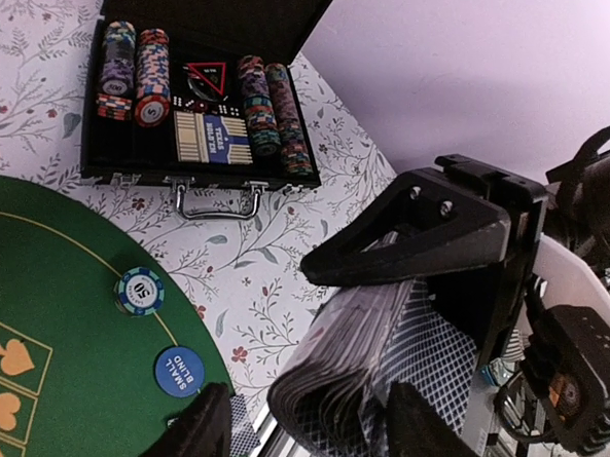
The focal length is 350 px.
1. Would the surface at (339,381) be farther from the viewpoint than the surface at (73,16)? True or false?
false
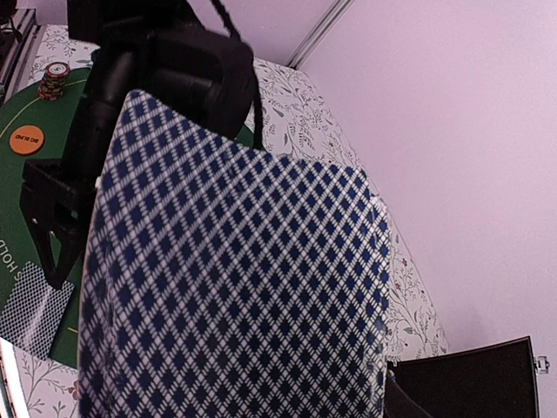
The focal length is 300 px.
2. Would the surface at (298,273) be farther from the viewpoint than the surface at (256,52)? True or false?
false
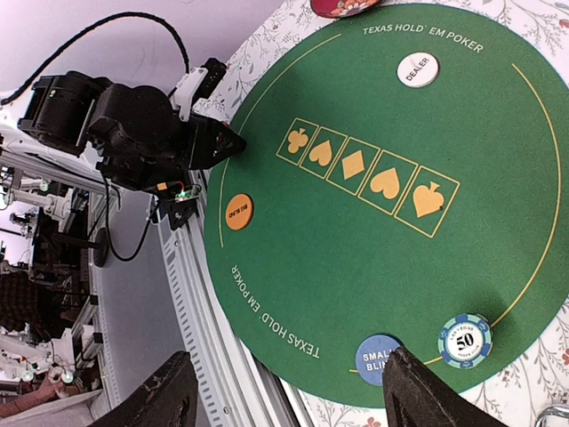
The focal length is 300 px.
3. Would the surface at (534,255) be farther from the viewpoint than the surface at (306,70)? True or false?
false
